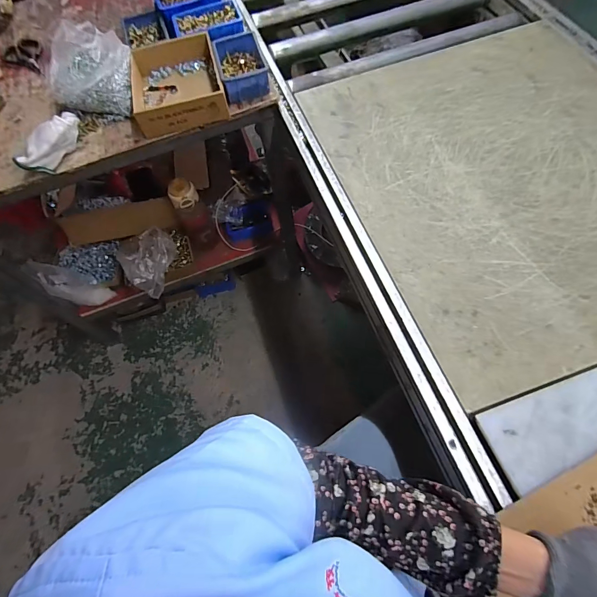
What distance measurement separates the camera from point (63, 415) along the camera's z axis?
4.076ft

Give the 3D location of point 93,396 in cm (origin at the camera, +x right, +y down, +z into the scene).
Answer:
(-73.2, 34.8, 126.9)

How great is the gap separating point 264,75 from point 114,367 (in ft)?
3.637

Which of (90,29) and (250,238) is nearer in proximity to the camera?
(90,29)

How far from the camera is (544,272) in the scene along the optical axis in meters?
0.535

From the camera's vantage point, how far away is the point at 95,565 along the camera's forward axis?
125 mm

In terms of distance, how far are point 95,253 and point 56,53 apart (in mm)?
569

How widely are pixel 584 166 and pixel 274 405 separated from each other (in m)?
1.015

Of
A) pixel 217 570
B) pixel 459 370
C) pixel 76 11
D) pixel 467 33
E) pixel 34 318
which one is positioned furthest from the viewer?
pixel 34 318

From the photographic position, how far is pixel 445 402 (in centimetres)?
46.8

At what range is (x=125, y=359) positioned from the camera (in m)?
1.324

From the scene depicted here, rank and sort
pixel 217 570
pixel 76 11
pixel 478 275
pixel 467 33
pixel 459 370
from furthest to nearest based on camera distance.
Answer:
pixel 76 11 → pixel 467 33 → pixel 478 275 → pixel 459 370 → pixel 217 570

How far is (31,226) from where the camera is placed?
1.653m

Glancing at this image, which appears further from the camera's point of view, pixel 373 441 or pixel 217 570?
pixel 373 441

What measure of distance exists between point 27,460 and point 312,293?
113.7cm

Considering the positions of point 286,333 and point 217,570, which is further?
point 286,333

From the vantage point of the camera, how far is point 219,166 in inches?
47.79

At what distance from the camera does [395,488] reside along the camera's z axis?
0.337 meters

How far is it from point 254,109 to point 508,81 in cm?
52.0

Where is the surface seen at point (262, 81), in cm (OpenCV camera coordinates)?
(-7.1, -42.8, 70.1)

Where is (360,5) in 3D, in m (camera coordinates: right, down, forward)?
(0.182, -0.861, 1.045)

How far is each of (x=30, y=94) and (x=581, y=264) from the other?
1.148 metres

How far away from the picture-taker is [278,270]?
1.377m
